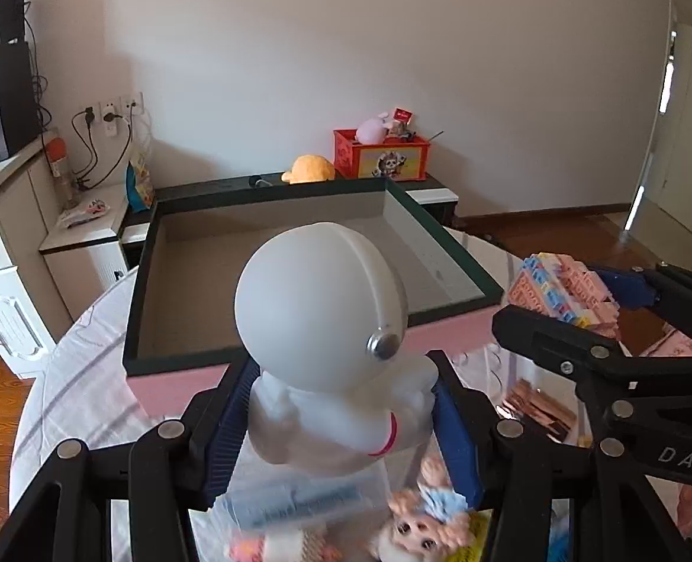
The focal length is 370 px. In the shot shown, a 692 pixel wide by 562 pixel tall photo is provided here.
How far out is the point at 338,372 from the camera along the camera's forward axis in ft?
0.256

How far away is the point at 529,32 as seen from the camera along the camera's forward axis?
1357 millimetres

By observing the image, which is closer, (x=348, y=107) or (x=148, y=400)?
(x=148, y=400)

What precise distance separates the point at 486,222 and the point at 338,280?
2104 mm

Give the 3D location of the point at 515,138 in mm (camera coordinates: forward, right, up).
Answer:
(1714, 923, 759)

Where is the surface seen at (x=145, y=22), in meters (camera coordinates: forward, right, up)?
(0.881, -0.695, 0.891)

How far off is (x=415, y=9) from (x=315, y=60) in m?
0.493

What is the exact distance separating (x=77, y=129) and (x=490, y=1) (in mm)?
1842

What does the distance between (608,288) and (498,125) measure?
5.913ft

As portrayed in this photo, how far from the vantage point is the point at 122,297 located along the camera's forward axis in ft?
1.053

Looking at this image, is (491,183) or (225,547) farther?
(491,183)

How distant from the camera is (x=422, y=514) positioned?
16.1cm

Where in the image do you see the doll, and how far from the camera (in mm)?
(422, 526), 158 mm

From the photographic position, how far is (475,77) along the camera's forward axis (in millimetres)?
1438

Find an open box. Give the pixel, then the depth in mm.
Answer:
[458, 254], 325 mm

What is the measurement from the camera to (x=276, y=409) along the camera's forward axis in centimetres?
9.0

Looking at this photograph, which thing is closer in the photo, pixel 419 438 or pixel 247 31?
pixel 419 438

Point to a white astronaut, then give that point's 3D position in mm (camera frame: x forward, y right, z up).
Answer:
[322, 313], at (75, -5, -7)

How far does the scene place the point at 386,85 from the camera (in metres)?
1.342

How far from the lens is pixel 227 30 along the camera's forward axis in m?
1.017
